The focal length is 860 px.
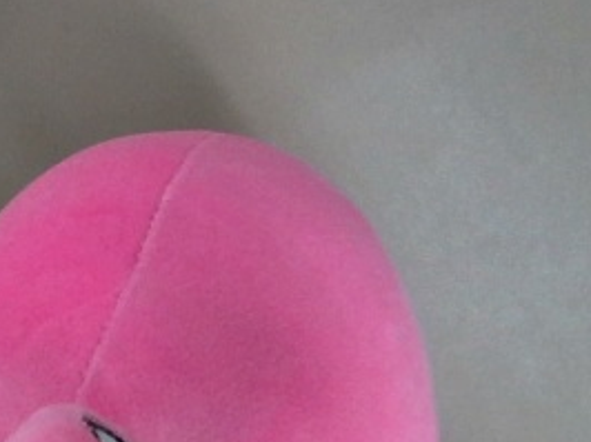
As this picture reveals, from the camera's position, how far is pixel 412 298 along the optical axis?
454mm

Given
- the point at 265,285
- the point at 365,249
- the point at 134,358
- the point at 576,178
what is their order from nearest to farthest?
the point at 134,358 < the point at 265,285 < the point at 365,249 < the point at 576,178

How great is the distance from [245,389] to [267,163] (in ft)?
0.214

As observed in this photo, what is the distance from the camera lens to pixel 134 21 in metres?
0.448

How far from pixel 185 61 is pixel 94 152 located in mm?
235

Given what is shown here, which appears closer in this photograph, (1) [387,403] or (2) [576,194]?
(1) [387,403]

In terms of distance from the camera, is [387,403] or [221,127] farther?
[221,127]

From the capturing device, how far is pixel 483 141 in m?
0.446

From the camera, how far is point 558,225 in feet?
1.469

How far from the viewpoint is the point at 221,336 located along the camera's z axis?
19.2 cm

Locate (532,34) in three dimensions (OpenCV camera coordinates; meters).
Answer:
(0.111, -0.089, 0.440)

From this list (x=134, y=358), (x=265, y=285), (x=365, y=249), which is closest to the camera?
(x=134, y=358)

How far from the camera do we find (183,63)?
0.449 meters

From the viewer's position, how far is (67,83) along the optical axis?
1.484ft

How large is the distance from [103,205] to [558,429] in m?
0.325

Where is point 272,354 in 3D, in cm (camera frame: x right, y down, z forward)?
(-0.6, 3.0, 19.5)

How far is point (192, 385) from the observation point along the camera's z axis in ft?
0.598

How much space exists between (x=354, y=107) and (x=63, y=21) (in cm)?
16.0

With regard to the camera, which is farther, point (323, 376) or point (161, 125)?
point (161, 125)

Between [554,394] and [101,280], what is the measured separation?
1.060 ft

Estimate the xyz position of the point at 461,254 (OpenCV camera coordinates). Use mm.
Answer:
(80, 17, 451)

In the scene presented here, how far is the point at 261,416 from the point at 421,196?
27.6 cm

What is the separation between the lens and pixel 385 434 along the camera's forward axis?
0.665 ft
